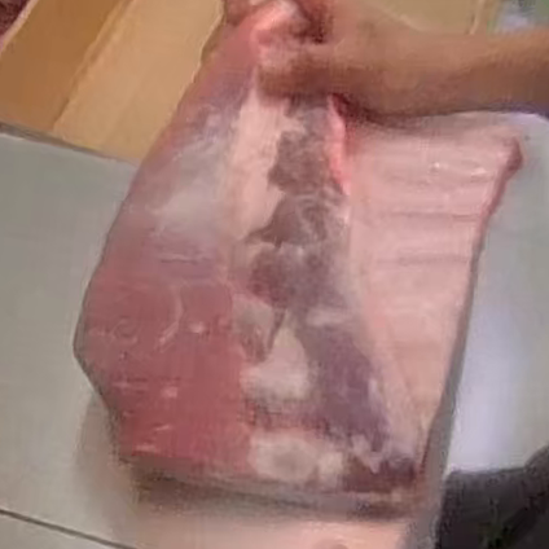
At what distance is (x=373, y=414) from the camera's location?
0.36 m

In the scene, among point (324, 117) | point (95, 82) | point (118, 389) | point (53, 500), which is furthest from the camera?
point (95, 82)

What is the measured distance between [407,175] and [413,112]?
0.05 metres

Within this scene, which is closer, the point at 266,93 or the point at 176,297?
the point at 176,297

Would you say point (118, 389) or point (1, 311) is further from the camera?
point (1, 311)

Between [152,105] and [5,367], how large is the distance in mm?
606

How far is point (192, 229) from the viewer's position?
1.230 ft

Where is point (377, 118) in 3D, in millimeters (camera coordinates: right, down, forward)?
(57, -86, 464)

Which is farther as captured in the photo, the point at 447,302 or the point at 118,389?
the point at 447,302

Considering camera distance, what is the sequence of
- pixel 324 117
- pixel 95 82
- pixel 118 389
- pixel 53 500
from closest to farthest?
pixel 118 389 → pixel 53 500 → pixel 324 117 → pixel 95 82

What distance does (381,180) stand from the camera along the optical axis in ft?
1.43

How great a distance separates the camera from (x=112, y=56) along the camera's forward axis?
91.5 cm

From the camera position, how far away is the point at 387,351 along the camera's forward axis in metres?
0.38

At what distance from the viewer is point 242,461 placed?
0.34 meters

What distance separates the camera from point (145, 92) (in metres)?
0.95

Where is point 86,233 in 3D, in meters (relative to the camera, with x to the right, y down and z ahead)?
(-0.097, -0.021, 0.438)

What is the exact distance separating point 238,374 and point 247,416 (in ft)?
0.06

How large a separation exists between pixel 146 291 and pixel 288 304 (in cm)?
6.1

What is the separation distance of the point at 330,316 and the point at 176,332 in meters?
0.07

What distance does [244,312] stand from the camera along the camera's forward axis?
362mm

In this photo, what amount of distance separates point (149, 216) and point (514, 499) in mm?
222

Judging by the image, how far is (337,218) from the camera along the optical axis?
15.44 inches

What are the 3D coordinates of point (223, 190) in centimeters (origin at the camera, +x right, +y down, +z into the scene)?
(-2.3, -3.8, 38.6)
